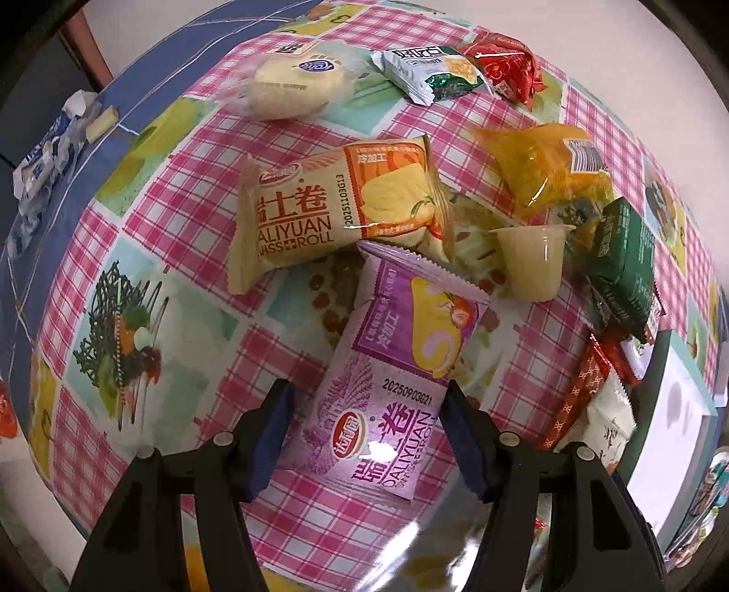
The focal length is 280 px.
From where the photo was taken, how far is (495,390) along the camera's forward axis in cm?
12.2

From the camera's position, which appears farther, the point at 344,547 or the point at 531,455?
the point at 344,547

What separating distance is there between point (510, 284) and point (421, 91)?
0.455 feet

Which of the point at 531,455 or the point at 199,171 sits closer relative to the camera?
the point at 531,455

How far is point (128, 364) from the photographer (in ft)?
0.362

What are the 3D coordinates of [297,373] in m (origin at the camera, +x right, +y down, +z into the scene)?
(-0.028, 0.026, 0.117)

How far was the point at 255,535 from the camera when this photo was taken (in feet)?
0.334

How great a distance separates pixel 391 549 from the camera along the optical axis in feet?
0.346

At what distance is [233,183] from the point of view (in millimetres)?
128

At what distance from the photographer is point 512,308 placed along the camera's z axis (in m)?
0.128

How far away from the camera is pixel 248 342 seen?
11.8 cm

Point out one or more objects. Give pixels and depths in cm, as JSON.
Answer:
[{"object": "desk", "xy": [182, 219], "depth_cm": 12.3}]

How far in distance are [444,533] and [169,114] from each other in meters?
0.331

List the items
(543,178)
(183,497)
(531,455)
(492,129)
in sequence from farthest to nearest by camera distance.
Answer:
(492,129), (543,178), (183,497), (531,455)

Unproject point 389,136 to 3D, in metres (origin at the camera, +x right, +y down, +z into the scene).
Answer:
(0.015, -0.102, 0.138)

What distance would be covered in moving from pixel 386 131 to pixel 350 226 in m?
0.083

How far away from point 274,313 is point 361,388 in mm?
55

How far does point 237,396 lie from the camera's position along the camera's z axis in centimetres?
11.4
